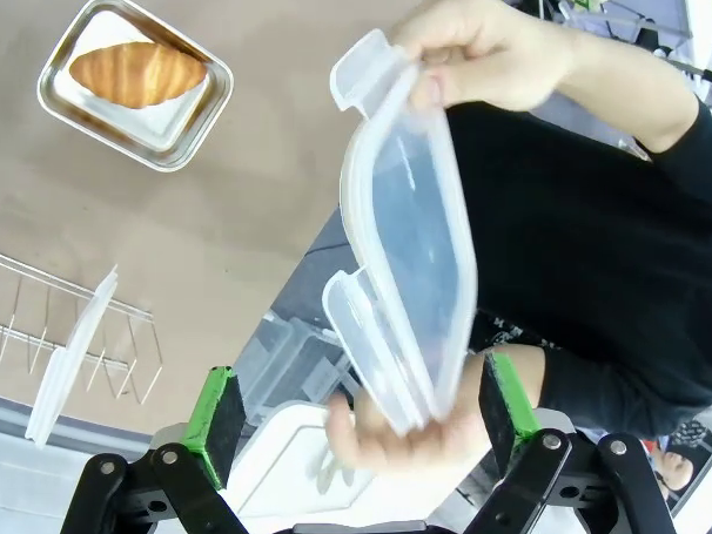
- What is the depth value of the spot at x=92, y=502 in centimetres? Return JSON.
- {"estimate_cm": 7.1}
- Which would the camera see as farther away: the spot at x=91, y=432 or the spot at x=322, y=80? Return JSON.
- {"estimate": "spot at x=91, y=432"}
- Say which is more distant from the camera: the spot at x=24, y=49 or the spot at x=564, y=261. Return JSON.
- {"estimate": "spot at x=564, y=261"}
- What depth does the camera see the spot at x=217, y=303 at in centimetres? Return JSON.
- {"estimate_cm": 57.0}
- For this image, determine the depth of the spot at x=288, y=201. Use centimetres. Return JSON.
- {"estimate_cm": 56.3}
- Taking depth into account, what's the distance between the spot at x=24, y=49 and the spot at x=217, y=303 in centimetres? Return JSON.
- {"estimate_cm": 41.1}
